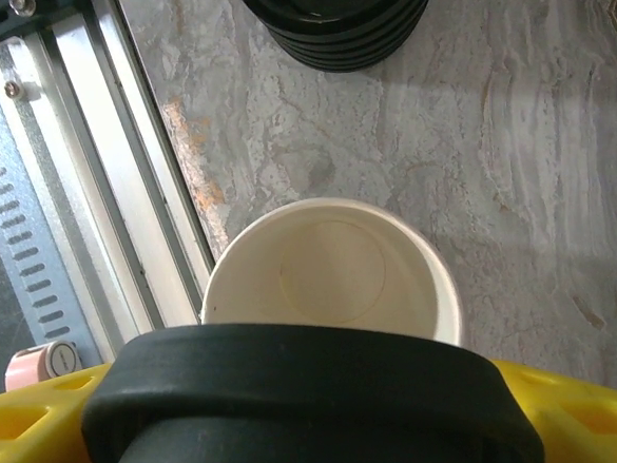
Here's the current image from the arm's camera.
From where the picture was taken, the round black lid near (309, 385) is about 0.052 meters away.
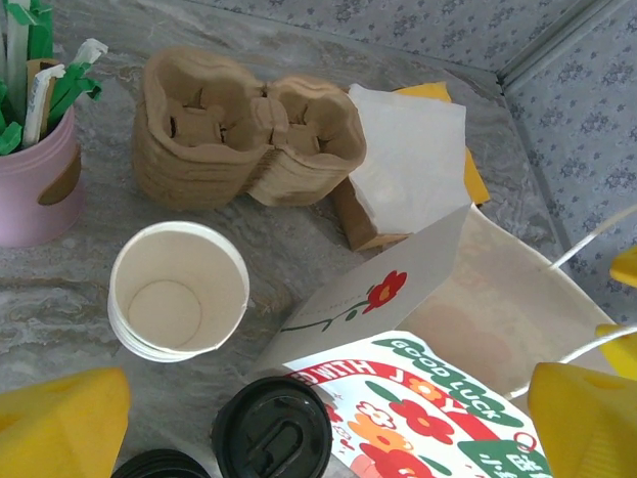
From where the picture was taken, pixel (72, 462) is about 0.075 meters away.
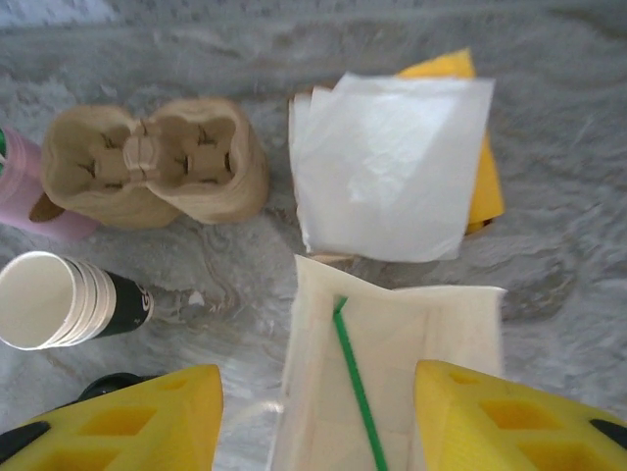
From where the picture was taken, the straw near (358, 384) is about 0.434 meters away.
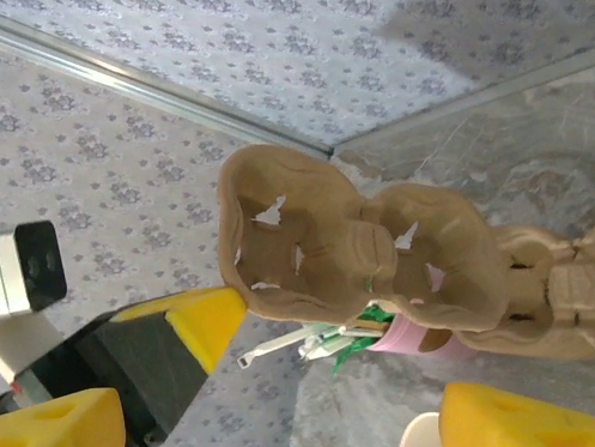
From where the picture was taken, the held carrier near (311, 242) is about 0.277 meters away.
